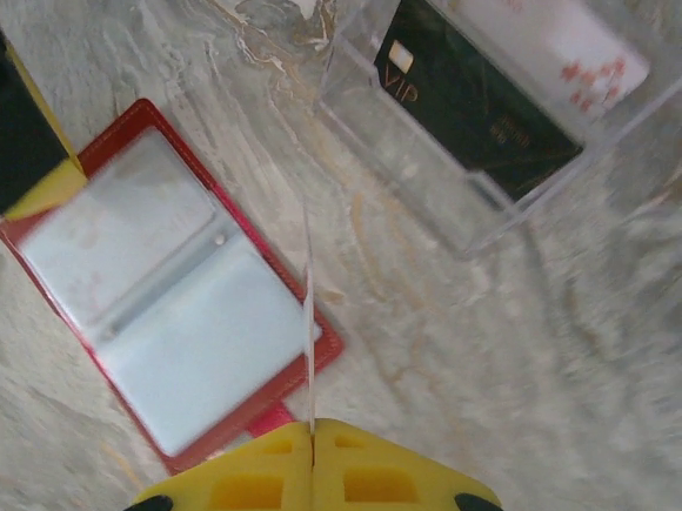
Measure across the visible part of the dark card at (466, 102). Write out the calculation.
Physical size: about 8.6 cm
Edges: (389, 30), (546, 178)
Size in pixels = sqrt((546 - 389)^2 + (178 - 30)^2) = 216 px
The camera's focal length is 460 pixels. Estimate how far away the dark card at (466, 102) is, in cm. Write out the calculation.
Distance from the camera = focal length * physical size / size in pixels = 460 * 8.6 / 216 = 18.3 cm
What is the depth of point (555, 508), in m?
0.202
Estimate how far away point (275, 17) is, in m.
0.229
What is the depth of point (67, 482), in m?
0.228
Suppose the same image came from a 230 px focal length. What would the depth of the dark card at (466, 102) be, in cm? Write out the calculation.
Distance from the camera = focal length * physical size / size in pixels = 230 * 8.6 / 216 = 9.2 cm
